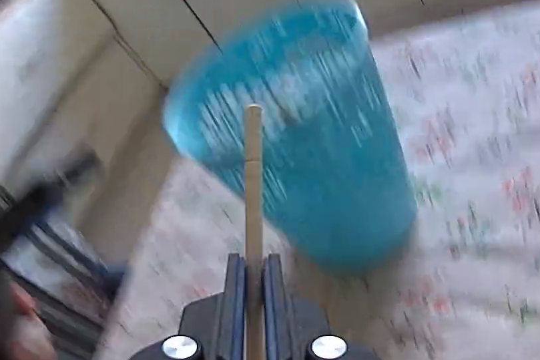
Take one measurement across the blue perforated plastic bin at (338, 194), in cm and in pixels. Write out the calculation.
Physical size ≈ 19.5 cm
Edge pixels: (240, 31), (378, 261)
Size in pixels = √((378 - 240)² + (261 - 31)²) = 268 px
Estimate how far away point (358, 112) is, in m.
0.212
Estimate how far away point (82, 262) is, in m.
0.781
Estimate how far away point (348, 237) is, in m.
0.265
